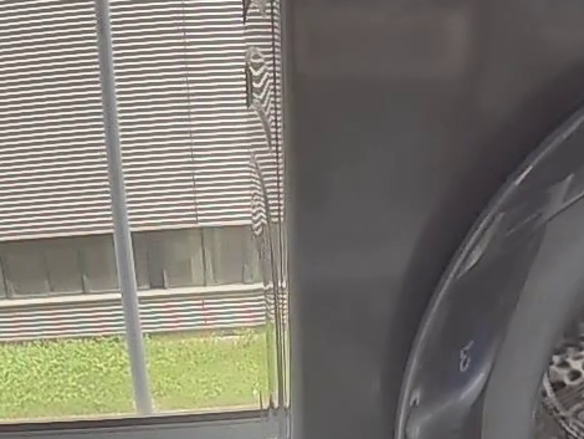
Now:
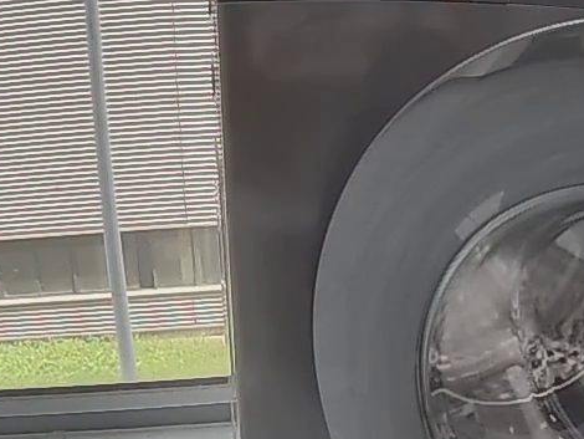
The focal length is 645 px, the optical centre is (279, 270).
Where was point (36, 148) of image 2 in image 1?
[39, 158]
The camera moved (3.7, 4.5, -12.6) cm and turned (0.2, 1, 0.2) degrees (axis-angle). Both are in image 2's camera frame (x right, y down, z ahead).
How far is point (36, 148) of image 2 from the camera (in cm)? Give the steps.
Match in image 1: (39, 158)
Lens distortion: too large to triangulate
Depth ≈ 108.8 cm
